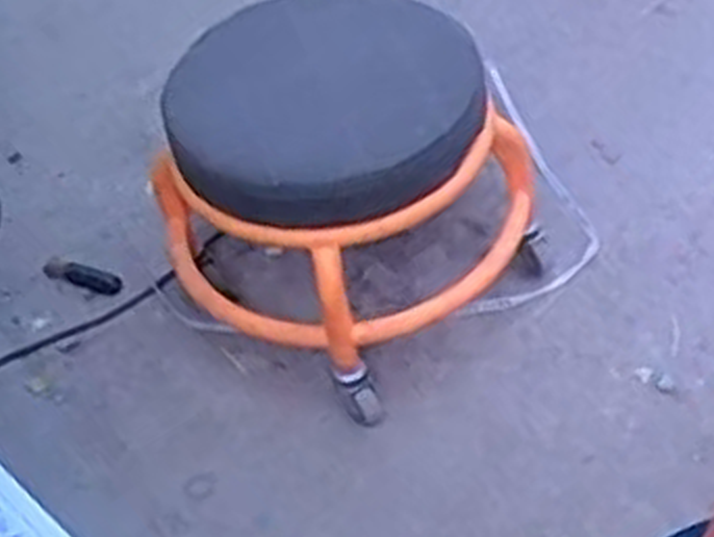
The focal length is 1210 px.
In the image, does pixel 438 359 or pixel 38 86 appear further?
pixel 38 86

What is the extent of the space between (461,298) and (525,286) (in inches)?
4.87

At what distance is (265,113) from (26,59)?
0.48m

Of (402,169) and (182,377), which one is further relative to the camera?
(182,377)

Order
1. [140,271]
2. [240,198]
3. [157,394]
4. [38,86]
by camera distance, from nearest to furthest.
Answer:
[240,198]
[157,394]
[140,271]
[38,86]

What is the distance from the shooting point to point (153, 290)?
1160 mm

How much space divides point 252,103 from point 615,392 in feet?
1.30

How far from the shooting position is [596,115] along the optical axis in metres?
1.26

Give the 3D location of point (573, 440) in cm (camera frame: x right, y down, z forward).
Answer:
(18.4, 14.6, 101.7)

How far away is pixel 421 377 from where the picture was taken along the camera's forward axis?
1.07 m

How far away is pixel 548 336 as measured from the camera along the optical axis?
3.595ft

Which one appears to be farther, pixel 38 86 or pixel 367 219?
pixel 38 86

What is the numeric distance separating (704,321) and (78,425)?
22.00 inches

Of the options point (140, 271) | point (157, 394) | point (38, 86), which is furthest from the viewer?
point (38, 86)

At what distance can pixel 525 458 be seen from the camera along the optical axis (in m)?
1.01

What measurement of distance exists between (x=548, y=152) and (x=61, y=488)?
1.898 ft

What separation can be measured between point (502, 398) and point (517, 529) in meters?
0.13

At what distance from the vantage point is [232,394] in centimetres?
106.9

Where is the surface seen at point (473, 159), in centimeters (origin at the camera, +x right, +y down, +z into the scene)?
(9.5, -8.8, 98.1)

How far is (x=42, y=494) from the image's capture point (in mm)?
976

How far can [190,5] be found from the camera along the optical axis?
1.46 metres

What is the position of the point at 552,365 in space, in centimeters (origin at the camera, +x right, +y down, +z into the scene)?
(17.5, 8.7, 107.7)

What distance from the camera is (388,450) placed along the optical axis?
3.348 ft
